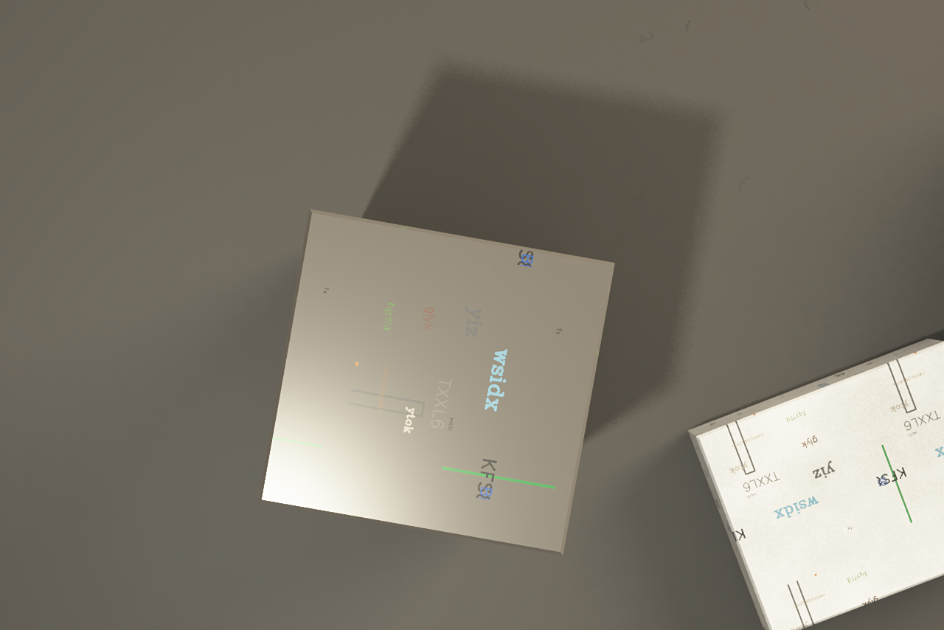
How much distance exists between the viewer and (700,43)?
2.356 feet

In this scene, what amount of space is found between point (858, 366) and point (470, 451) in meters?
0.243

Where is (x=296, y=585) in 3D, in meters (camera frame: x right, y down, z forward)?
(-0.058, 0.090, 0.722)

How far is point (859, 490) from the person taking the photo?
69.4cm

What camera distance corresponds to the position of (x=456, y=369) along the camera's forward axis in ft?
1.672

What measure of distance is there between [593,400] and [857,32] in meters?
0.149

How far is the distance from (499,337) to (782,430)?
0.208m

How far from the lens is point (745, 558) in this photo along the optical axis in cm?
69.5

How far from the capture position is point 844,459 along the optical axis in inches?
27.32

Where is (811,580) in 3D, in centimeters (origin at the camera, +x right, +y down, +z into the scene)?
(10.8, 8.5, 69.5)

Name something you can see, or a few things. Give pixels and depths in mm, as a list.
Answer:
- box (436,382): 510 mm

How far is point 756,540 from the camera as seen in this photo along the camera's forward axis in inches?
27.34

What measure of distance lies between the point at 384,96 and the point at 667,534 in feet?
0.566

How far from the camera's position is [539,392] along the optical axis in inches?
20.07

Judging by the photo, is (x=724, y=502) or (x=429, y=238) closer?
(x=429, y=238)

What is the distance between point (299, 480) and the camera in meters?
0.510

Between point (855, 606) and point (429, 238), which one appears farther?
point (855, 606)

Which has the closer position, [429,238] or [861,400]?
[429,238]
